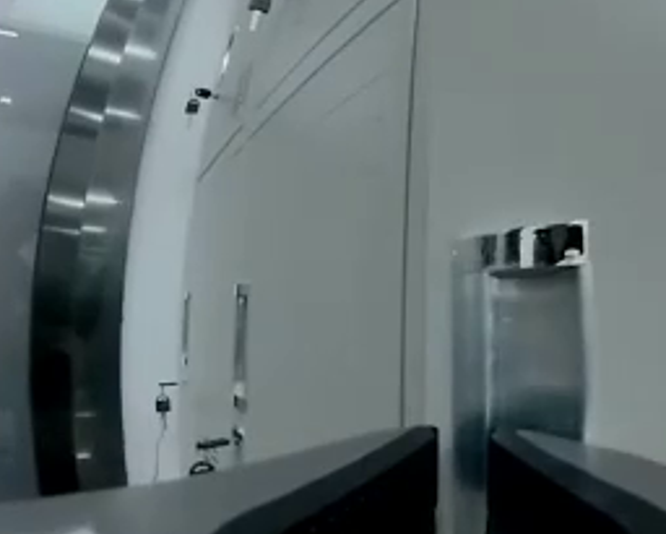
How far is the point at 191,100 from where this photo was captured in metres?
0.668

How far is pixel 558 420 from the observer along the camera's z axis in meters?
0.103

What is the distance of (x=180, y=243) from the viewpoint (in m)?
0.656

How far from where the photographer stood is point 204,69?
68.0 cm

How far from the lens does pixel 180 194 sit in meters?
0.662

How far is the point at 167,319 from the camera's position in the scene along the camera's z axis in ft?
2.111

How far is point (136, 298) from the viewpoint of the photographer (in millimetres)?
636

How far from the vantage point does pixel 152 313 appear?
0.639 metres

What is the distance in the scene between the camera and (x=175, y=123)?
2.187 feet
